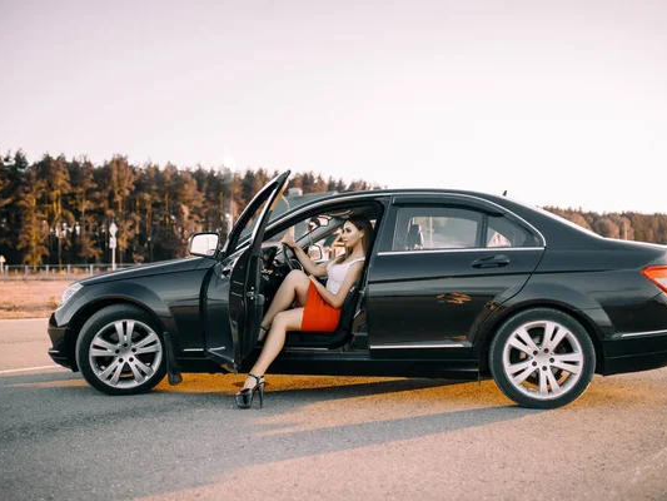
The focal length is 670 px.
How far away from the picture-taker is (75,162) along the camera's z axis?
79.2 meters

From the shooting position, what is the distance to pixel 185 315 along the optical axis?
18.1ft

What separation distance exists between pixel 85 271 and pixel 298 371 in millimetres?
53078

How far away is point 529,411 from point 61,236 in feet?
246

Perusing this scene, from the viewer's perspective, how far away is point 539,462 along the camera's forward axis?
3780mm

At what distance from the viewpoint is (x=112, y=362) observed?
5.79 meters

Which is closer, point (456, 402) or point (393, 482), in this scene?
point (393, 482)

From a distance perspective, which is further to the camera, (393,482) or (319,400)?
(319,400)

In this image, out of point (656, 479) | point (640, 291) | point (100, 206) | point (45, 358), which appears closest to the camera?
point (656, 479)

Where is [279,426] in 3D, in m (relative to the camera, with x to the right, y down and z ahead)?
(-0.38, 1.23, 4.72)

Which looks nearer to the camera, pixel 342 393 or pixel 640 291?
pixel 640 291

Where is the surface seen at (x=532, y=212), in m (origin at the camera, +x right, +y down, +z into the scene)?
(1.57, -0.30, 5.28)

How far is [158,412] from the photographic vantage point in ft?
17.0

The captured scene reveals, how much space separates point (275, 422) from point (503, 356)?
176cm

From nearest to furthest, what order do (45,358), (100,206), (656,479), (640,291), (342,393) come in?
(656,479) → (640,291) → (342,393) → (45,358) → (100,206)

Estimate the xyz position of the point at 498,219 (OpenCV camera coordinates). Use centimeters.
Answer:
(131, -24, 530)

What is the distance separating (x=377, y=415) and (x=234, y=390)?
5.35 feet

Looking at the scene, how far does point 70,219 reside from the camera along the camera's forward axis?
7331 cm

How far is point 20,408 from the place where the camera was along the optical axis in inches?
214

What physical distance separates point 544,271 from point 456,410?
1263 millimetres

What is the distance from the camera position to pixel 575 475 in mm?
3547

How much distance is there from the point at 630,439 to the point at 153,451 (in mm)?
2987

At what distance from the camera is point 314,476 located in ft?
11.8
